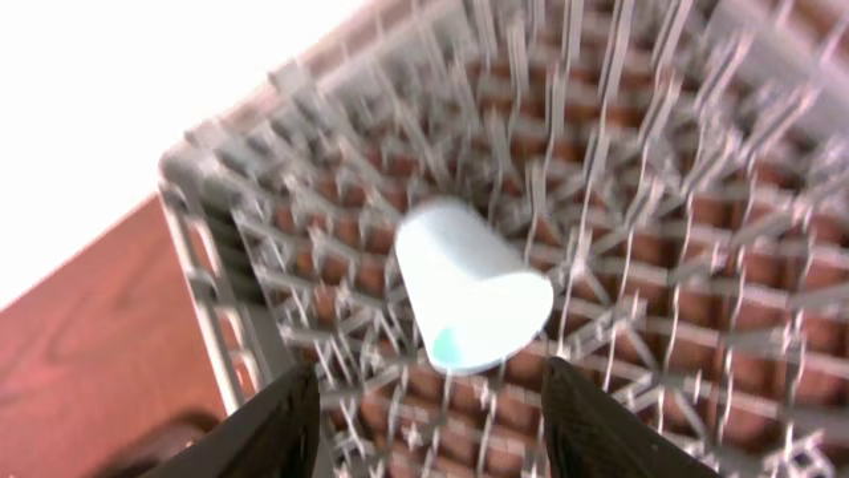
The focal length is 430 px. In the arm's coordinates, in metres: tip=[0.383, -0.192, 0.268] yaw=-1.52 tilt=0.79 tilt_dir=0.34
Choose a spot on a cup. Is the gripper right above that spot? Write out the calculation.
Cup: pixel (482, 298)
Going straight down, the gripper lands at: (517, 385)
Offset right in the image ≈ -0.005 m
Offset up in the image ≈ 0.044 m
Image right, in the arm's axes = (cos(yaw), sin(yaw)) = (cos(-1.52), sin(-1.52)) = (0.051, -0.999)
Image up, in the arm's axes = (-sin(yaw), cos(yaw)) = (0.999, 0.051)
Move = offset right × image right + offset up × image up = -0.005 × (0.051, -0.999) + 0.044 × (0.999, 0.051) = (0.044, 0.007) m
Goal = tip + move = (0.383, -0.192) + (0.044, 0.007) = (0.427, -0.185) m
Length of the move = √(0.044² + 0.007²) = 0.045 m
Lined up (within 0.02 m)? 0.045 ≥ 0.02, so no
